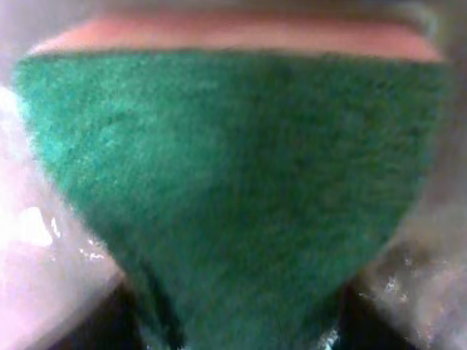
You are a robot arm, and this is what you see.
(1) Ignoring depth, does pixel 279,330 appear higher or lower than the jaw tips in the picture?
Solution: lower
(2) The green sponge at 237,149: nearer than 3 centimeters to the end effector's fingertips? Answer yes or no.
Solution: no
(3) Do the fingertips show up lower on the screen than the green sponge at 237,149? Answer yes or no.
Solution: yes
